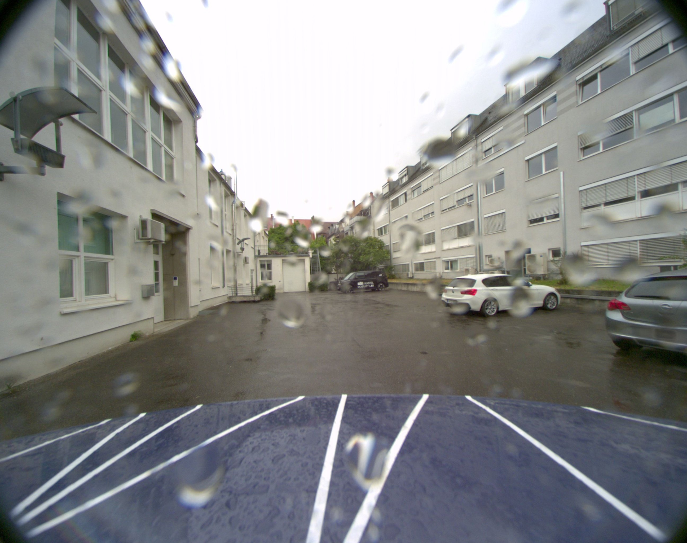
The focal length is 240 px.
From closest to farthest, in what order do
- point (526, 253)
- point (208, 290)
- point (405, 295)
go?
point (208, 290) < point (405, 295) < point (526, 253)

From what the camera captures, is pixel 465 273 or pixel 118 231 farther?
pixel 465 273

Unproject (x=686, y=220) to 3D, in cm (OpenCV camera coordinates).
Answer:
(1413, -220, 999)

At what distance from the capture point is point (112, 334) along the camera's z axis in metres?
5.43

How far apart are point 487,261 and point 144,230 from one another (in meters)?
21.3

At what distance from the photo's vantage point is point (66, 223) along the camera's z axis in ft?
16.6

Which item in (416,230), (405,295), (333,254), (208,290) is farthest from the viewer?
(333,254)

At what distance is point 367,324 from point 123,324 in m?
6.51

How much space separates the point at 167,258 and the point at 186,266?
2.06 feet

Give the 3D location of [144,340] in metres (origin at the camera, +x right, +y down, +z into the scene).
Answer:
(-5.42, 1.77, 6.51)

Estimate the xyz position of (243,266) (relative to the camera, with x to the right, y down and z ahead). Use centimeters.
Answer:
(-833, -61, 1982)

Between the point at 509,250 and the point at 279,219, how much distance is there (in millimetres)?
64787

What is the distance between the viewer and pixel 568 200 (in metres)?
13.9

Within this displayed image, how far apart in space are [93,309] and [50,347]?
1.43 metres

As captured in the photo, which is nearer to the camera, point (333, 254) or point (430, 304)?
point (430, 304)

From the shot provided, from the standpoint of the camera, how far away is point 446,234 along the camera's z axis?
23.9 meters

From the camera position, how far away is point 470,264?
21219mm

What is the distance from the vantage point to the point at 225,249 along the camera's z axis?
15.6 meters

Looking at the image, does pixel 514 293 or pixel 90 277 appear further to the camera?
pixel 514 293

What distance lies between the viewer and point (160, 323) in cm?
869

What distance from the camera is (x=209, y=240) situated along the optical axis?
1285 cm

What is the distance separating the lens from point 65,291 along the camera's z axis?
15.6 feet

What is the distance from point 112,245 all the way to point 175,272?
322cm
